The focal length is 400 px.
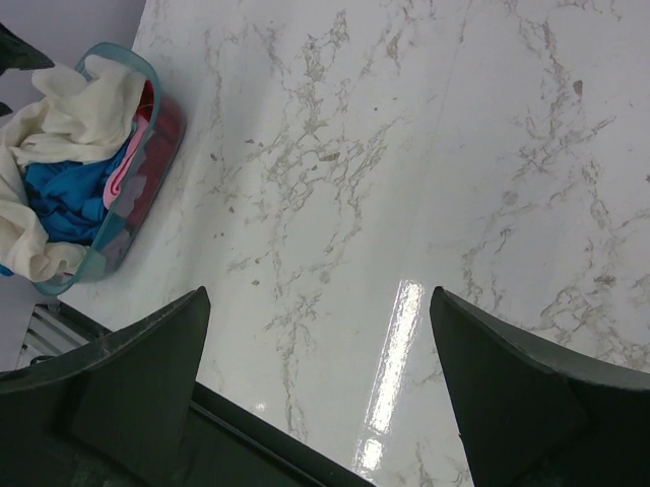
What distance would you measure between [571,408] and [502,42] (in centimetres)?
39.5

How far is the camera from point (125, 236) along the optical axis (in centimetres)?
57.5

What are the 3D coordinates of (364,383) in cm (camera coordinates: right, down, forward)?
(3.9, 13.3, 38.1)

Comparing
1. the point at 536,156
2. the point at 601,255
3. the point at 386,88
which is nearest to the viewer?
the point at 601,255

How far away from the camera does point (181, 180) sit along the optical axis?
56.8 centimetres

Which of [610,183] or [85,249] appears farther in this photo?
[85,249]

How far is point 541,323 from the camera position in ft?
1.033

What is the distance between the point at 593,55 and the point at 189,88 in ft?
1.678

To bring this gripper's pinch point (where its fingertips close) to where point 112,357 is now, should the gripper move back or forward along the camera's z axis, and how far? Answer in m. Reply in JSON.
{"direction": "back", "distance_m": 0.064}

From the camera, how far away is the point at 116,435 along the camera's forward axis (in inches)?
3.30

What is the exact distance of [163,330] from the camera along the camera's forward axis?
10.8 centimetres

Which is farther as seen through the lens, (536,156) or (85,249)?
(85,249)

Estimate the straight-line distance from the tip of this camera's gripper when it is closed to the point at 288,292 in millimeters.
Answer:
297

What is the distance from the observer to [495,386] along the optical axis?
95 millimetres

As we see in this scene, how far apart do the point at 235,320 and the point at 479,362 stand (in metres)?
0.402

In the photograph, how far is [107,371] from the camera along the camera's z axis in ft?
0.265

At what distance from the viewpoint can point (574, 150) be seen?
12.77 inches

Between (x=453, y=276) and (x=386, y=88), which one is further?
(x=386, y=88)

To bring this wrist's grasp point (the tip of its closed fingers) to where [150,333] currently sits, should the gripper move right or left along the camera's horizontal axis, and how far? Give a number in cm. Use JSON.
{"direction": "left", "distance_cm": 4.2}

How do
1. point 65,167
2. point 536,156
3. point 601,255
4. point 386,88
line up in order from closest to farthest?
point 601,255, point 536,156, point 386,88, point 65,167

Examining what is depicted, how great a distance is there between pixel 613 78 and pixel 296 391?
1.325ft

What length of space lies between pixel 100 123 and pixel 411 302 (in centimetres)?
43.5

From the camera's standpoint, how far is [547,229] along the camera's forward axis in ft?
1.064

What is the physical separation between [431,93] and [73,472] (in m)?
0.409

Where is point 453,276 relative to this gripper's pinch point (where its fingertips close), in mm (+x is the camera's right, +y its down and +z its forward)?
(119, 8, 207)

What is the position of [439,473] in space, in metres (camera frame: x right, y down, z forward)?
(0.099, 0.194, 0.334)

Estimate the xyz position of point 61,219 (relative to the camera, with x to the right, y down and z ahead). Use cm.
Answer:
(-33.9, -3.2, 51.0)
